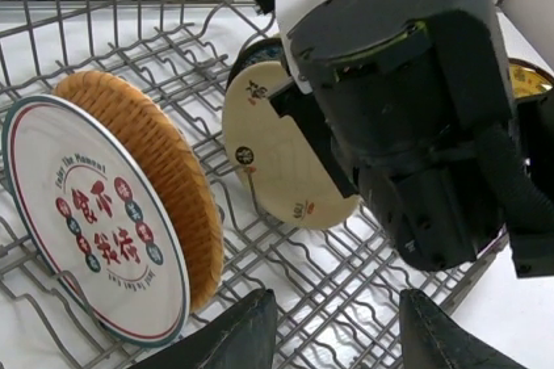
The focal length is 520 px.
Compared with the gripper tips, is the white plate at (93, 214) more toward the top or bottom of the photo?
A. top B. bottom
A. top
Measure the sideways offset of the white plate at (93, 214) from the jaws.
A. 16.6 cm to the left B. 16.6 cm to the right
A. 16.6 cm to the left
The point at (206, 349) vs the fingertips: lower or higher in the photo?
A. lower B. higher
A. lower
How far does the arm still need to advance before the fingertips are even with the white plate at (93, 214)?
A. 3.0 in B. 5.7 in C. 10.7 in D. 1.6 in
B. 5.7 in
